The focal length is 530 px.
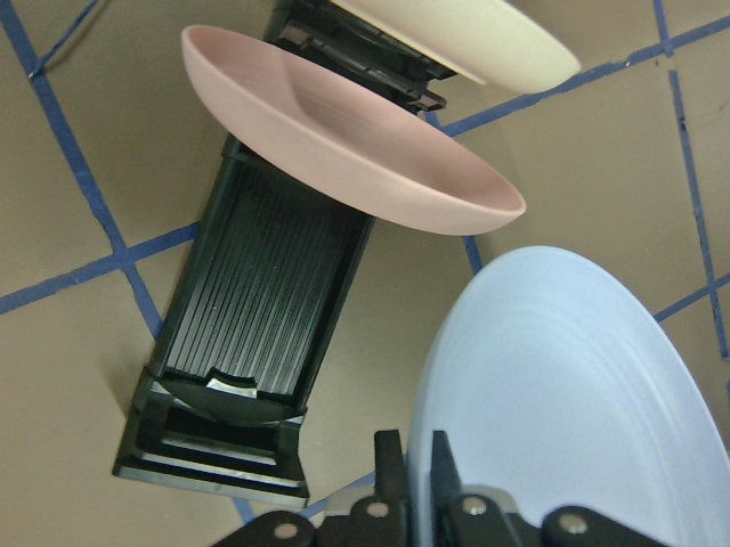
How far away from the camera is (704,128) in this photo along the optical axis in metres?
0.496

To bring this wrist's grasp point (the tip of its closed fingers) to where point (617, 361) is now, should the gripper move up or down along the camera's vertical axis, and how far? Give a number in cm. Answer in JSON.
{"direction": "up", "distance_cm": 2.1}

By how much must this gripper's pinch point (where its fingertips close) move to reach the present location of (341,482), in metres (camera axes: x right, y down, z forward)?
(-0.034, 0.108, 0.263)

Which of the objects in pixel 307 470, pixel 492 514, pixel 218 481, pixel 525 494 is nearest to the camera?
pixel 492 514

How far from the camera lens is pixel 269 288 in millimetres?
361

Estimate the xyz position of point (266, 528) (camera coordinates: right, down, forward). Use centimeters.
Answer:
(-2.0, 5.0, 10.5)

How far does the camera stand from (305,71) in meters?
0.321

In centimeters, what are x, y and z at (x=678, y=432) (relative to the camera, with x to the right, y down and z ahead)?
(13.5, 6.8, 22.9)

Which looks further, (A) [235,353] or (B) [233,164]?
(A) [235,353]

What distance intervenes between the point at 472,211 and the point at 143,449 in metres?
0.229

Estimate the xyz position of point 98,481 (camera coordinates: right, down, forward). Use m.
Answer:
(-0.183, 0.140, 0.359)

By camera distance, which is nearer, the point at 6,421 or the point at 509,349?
the point at 509,349

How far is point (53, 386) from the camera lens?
1.118ft

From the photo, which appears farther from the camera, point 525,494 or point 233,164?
point 233,164

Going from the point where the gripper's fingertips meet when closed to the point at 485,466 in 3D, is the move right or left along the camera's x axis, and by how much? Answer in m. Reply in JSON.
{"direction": "right", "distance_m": 0.031}

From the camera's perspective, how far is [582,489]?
215 millimetres

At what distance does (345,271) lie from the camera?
37.8 cm

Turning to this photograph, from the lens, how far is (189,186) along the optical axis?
13.80 inches

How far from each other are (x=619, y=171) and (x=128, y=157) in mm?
400

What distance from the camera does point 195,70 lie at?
21.1cm

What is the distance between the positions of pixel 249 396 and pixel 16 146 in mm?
211

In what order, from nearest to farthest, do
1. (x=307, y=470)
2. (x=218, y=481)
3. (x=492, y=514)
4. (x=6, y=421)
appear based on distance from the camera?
(x=492, y=514) < (x=218, y=481) < (x=6, y=421) < (x=307, y=470)

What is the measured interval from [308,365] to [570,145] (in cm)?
28.5

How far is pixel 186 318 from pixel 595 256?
0.351 metres

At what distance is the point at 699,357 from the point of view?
0.538 metres

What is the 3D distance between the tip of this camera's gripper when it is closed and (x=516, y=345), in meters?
0.073

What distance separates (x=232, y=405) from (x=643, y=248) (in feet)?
1.281
